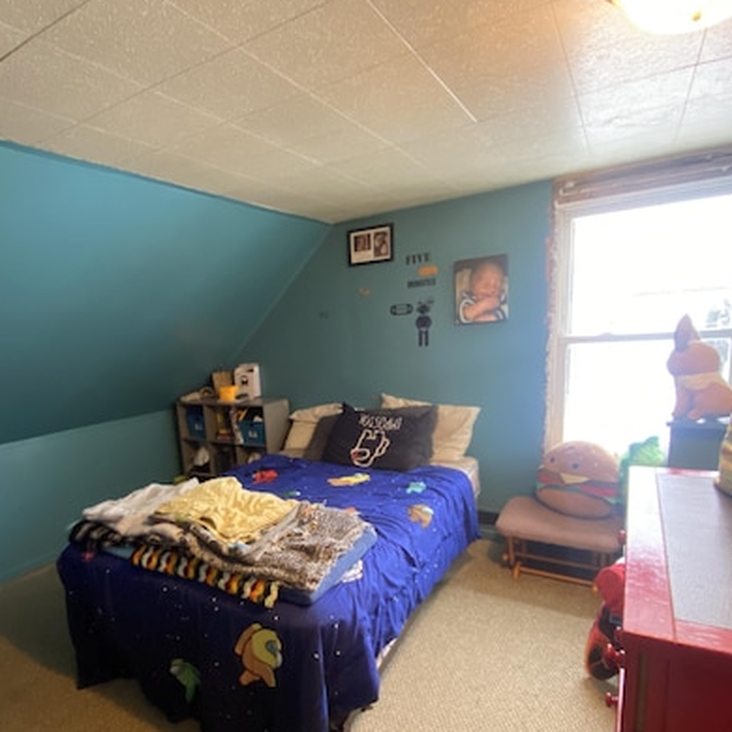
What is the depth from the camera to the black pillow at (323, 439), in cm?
323.8
